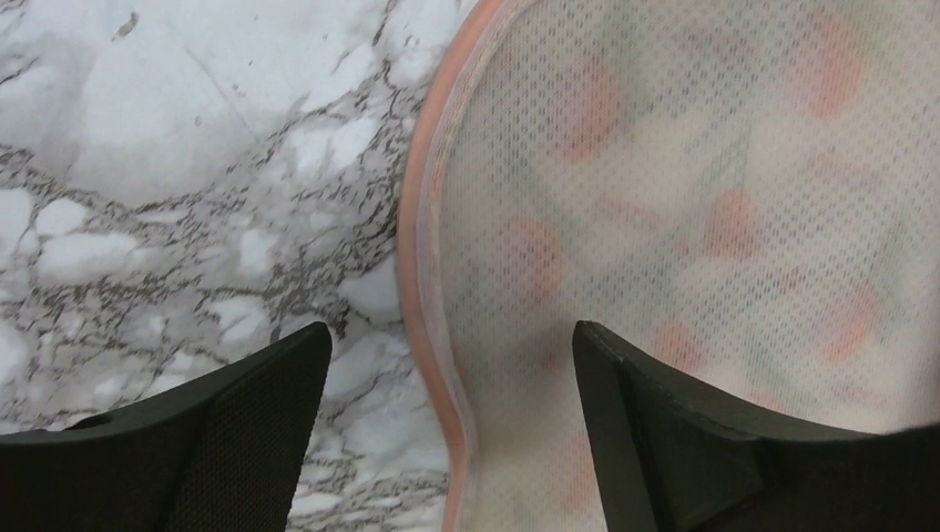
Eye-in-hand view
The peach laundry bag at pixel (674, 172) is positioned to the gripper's right.
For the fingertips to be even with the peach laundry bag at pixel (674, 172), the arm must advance 4 centimetres.
